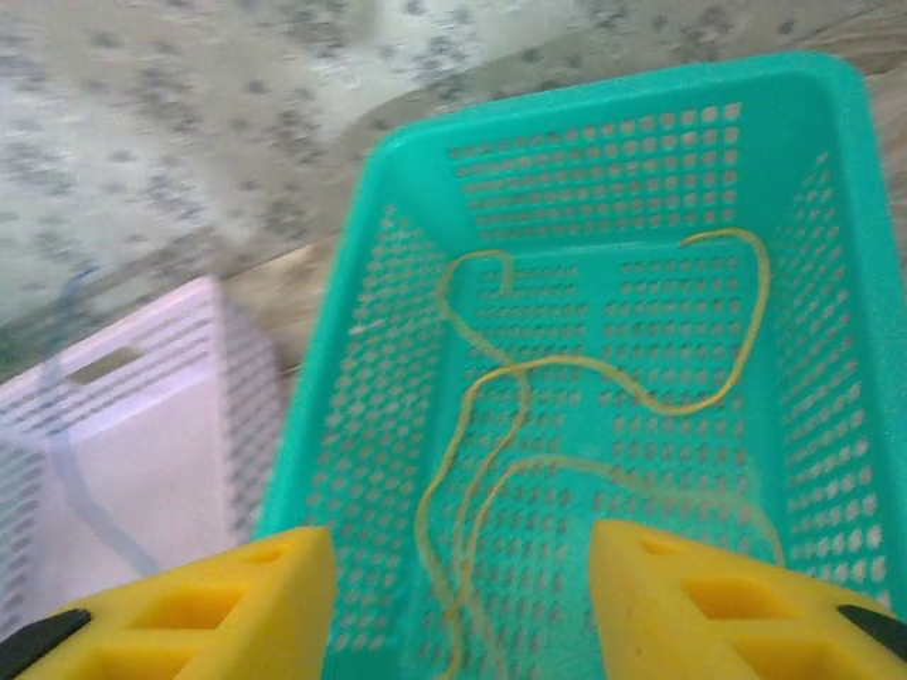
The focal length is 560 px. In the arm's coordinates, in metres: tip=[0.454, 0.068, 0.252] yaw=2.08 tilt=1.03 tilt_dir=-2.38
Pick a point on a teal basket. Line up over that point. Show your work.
Teal basket: pixel (584, 180)
Spot straight below the gripper: (635, 625)
Offset right in the picture ~ 0.019 m (as if seen from straight overhead; perspective puts the point's pixel left of the landing spot)
Offset up in the picture ~ 0.243 m
Picture right, in the arm's axes = (cos(yaw), sin(yaw)) = (cos(2.08), sin(2.08)) = (-0.487, 0.873)
Picture up, in the arm's axes = (-sin(yaw), cos(yaw)) = (-0.873, -0.487)
Move = offset right * picture right + offset up * picture up = 0.019 * (-0.487, 0.873) + 0.243 * (-0.873, -0.487) = (-0.221, -0.102) m
New position = tip + move = (0.454, 0.068) + (-0.221, -0.102) = (0.233, -0.034) m
Distance to move = sqrt((-0.221)**2 + (-0.102)**2) = 0.243 m
Already lined up (within 0.02 m)? 0.243 >= 0.02, so no
